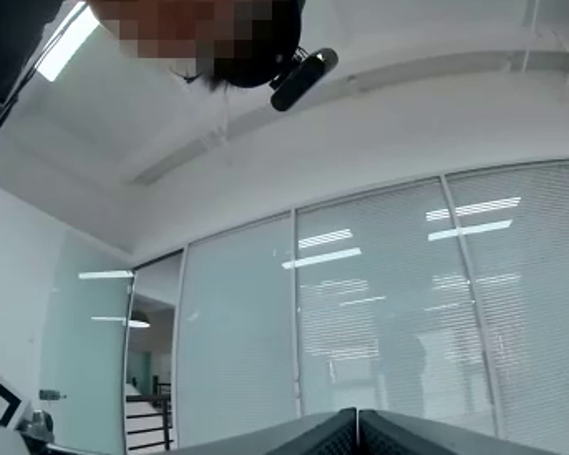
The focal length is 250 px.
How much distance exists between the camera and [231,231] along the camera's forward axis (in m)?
2.103

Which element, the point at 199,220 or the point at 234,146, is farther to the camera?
the point at 234,146

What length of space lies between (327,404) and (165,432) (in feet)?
7.778

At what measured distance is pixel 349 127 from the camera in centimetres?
209.5

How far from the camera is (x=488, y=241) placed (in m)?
1.128

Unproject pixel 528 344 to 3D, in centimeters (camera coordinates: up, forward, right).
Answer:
(-53.8, 76.3, 118.7)

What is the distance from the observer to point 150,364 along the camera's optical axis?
4.321 m

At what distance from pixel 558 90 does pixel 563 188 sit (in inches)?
50.29

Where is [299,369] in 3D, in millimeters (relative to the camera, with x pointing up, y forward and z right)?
(-803, 1295, 54)

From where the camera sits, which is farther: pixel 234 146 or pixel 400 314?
pixel 234 146

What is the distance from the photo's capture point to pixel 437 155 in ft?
5.153

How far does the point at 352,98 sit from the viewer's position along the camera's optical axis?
229.4 cm

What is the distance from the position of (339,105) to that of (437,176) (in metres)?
1.259

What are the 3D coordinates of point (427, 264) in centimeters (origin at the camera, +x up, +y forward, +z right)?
(-18.9, 124.0, 79.2)

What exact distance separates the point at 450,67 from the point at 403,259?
198.3cm

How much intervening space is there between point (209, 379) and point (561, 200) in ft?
8.708

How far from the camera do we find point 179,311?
78.17 inches

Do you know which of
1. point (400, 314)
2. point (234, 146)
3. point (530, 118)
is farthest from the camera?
point (234, 146)

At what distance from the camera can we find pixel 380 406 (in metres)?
0.990

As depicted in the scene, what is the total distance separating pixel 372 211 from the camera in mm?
1585

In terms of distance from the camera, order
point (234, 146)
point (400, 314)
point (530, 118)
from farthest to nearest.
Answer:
1. point (234, 146)
2. point (530, 118)
3. point (400, 314)

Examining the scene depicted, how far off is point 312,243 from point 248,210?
0.699 meters
